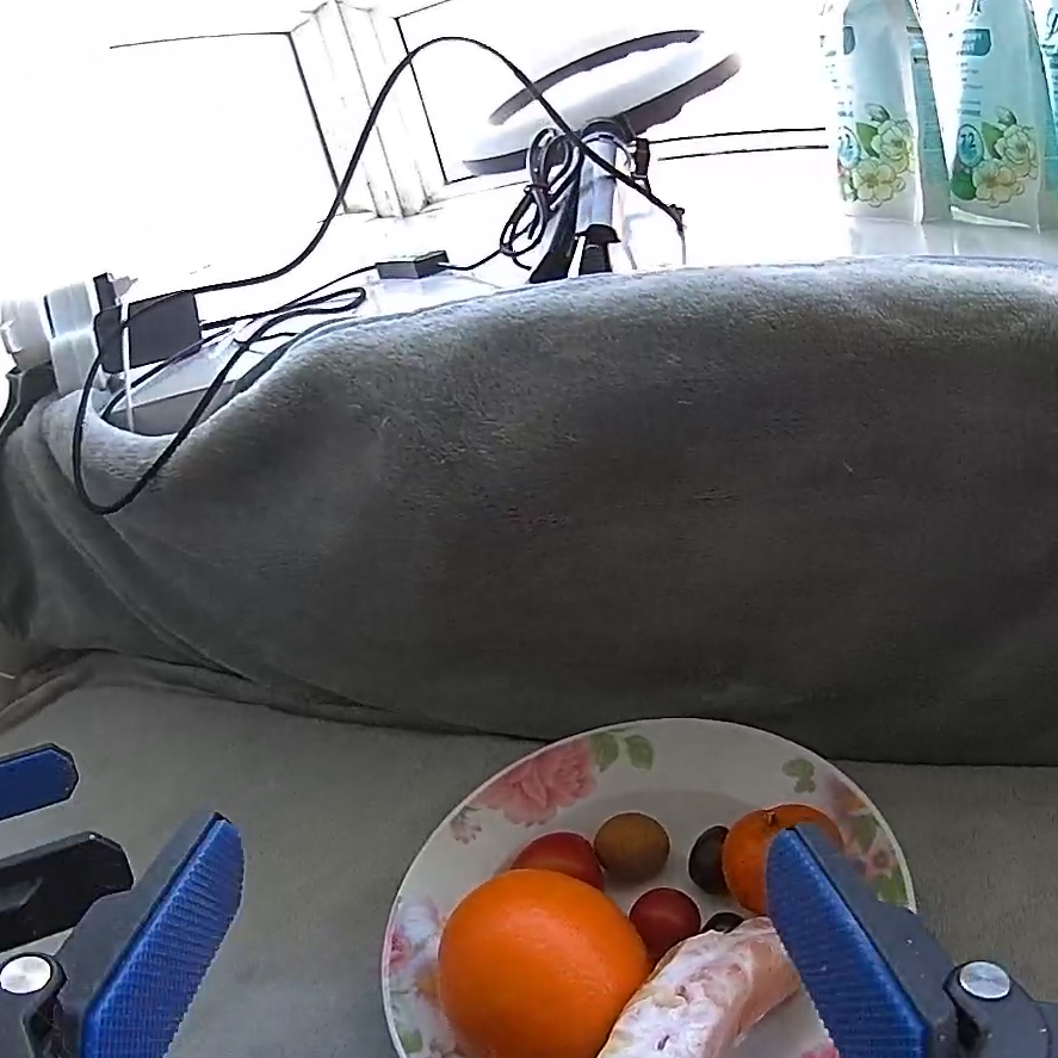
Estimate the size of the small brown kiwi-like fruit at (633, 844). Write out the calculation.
Real size: about 2.6 cm
Edge pixels: (606, 872), (657, 822)
Size in the image = sqrt((657 - 606)^2 + (872 - 822)^2) = 71 px
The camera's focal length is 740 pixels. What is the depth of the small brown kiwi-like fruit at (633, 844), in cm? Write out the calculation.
Depth = focal length * real size / size in the image = 740 * 2.6 / 71 = 27.1 cm
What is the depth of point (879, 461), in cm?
19.7
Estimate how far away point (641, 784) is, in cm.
27.9
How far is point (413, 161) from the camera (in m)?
0.897
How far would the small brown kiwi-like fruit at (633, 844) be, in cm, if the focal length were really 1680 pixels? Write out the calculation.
Depth = focal length * real size / size in the image = 1680 * 2.6 / 71 = 61.5 cm
